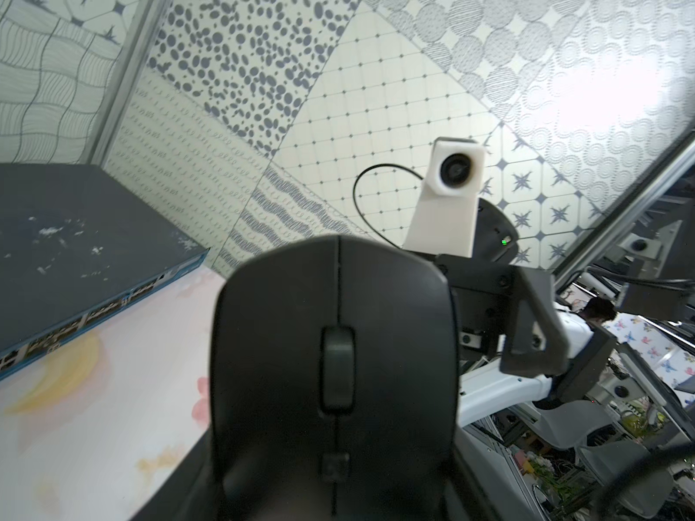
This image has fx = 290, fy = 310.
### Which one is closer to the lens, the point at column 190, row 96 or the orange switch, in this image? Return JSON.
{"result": null}

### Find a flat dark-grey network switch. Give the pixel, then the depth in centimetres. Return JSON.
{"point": [10, 252], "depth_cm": 33.7}

